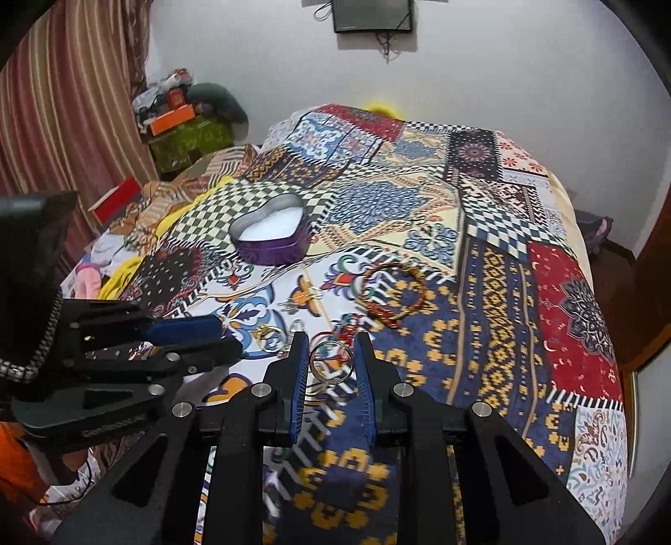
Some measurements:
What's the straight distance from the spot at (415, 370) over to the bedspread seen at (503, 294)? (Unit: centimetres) They're about 13.1 centimeters apart.
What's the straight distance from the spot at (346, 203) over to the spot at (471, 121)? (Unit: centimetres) They're about 123.0 centimeters apart.
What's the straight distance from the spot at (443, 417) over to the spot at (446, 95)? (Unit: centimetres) They're about 144.4 centimeters apart.
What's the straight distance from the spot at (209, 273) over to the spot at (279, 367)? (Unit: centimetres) They're about 22.5 centimeters apart.
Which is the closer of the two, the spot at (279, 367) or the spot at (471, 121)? The closer one is the spot at (279, 367).
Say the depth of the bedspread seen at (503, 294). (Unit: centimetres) It's roughly 19.9 centimeters from the lens.
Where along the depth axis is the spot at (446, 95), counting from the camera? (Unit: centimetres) The camera is 97.1 centimeters from the spot at (446, 95).
